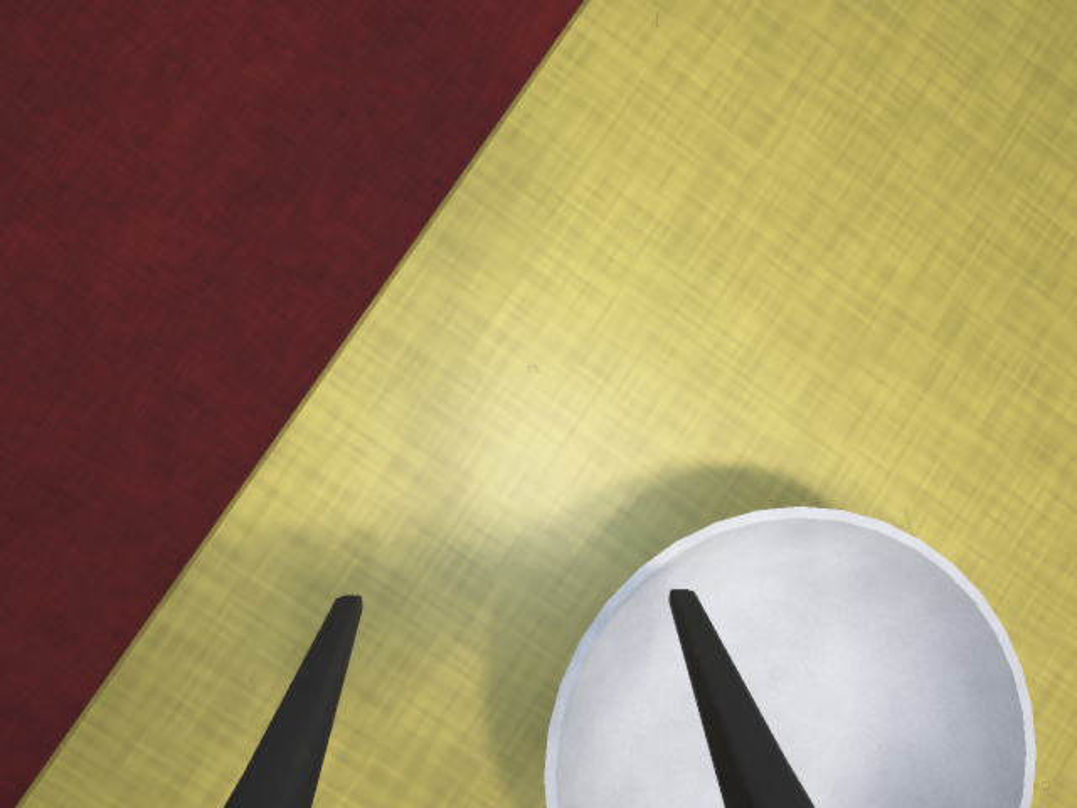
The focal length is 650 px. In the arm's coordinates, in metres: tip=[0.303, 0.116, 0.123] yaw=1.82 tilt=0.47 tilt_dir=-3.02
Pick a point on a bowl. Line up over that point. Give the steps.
Bowl: at (820, 664)
Where the gripper would land: (508, 561)
Offset right in the picture ≈ 0.101 m
Offset up in the picture ≈ -0.035 m
Picture right, in the arm's axes = (cos(yaw), sin(yaw)) = (cos(1.82), sin(1.82)) = (-0.247, 0.969)
Picture up, in the arm's axes = (-sin(yaw), cos(yaw)) = (-0.969, -0.247)
Move = offset right × picture right + offset up × picture up = 0.101 × (-0.247, 0.969) + (-0.035) × (-0.969, -0.247) = (0.009, 0.107) m
New position = tip + move = (0.303, 0.116) + (0.009, 0.107) = (0.312, 0.223) m
Length of the move = √(0.009² + 0.107²) = 0.107 m
Lined up already (within 0.02 m)? 0.107 ≥ 0.02, so no
